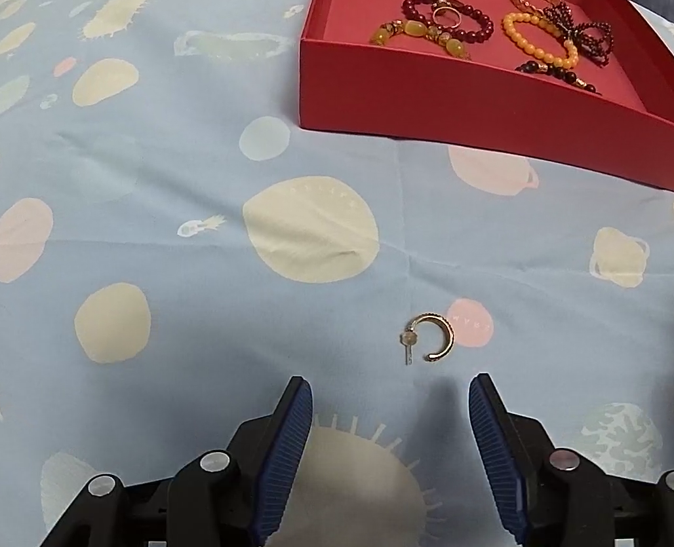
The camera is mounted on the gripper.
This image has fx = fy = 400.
Prompt: Determine whether the spot at pixel (148, 1) or the spot at pixel (120, 373) is closer to the camera.
Response: the spot at pixel (120, 373)

Prompt: Can you tell how far the spot at pixel (551, 266) is from the camera, in centimeters? A rough figure will do.
Response: ~16 cm

Prompt: Estimate the distance from the camera to the spot at pixel (249, 217). Give it in centimeters. A rough figure will do.
Response: ~16 cm

